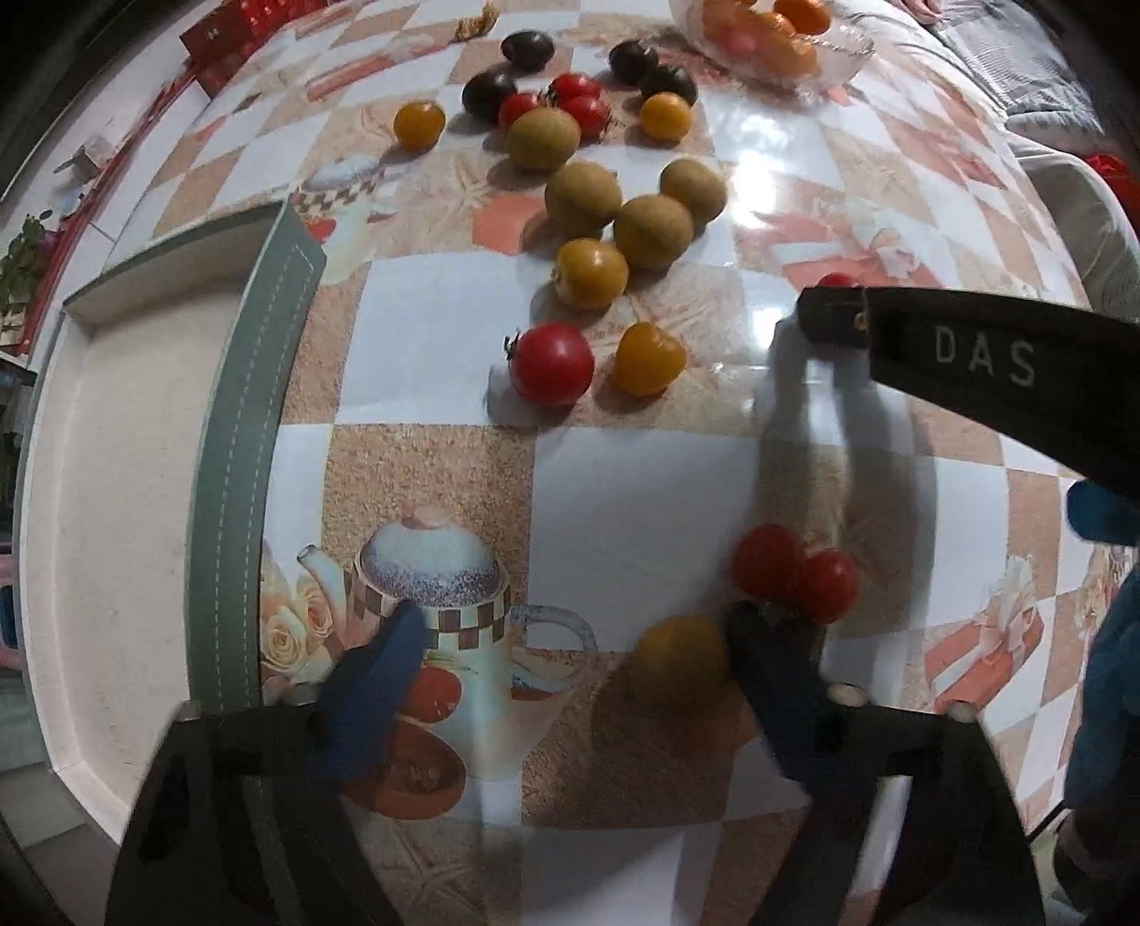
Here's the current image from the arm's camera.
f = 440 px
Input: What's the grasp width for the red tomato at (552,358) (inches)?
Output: 0.9 inches
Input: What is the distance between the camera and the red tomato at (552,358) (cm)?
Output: 10.9 centimetres
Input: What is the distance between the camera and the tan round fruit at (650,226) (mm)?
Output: 114 millimetres
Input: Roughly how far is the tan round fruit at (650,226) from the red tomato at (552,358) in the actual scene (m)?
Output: 0.054 metres
